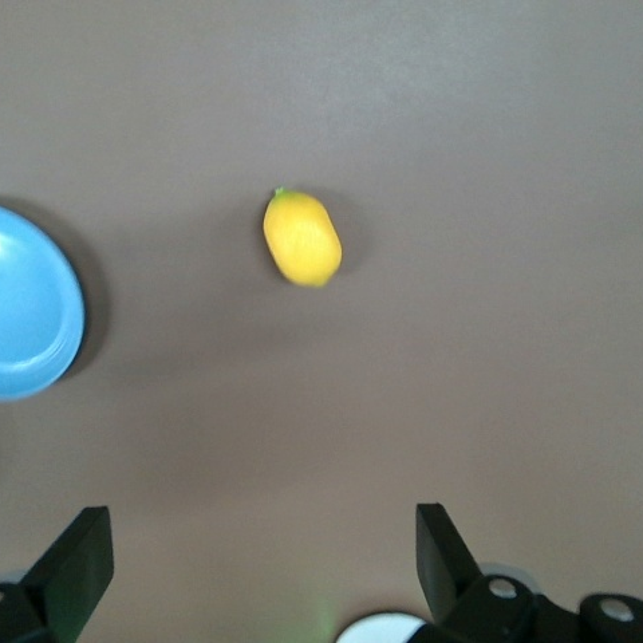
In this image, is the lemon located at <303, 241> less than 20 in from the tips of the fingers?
yes

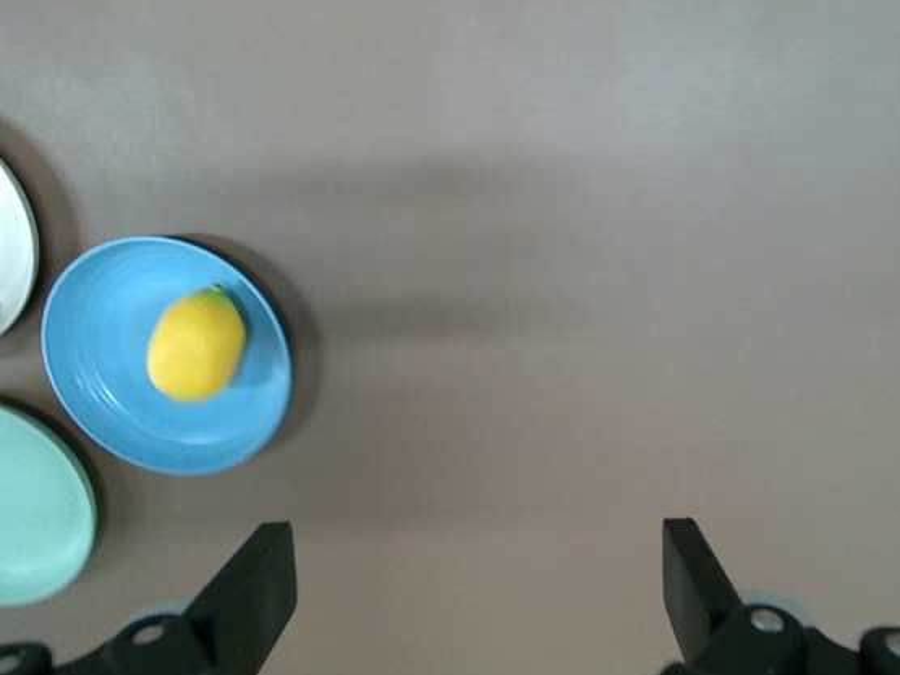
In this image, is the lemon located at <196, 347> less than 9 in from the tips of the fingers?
no

